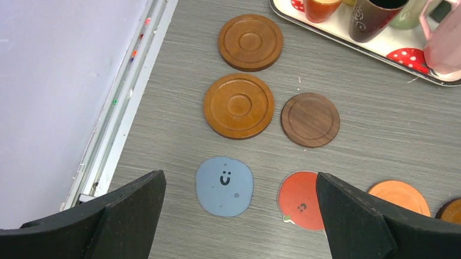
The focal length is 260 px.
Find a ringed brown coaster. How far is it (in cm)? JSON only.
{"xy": [250, 38], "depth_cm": 43.8}
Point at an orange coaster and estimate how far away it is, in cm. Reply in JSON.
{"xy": [396, 192], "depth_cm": 36.3}
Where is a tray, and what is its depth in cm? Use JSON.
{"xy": [398, 44], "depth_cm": 43.7}
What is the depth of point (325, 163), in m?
0.382
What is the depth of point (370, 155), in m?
0.384
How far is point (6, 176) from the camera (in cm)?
31.2
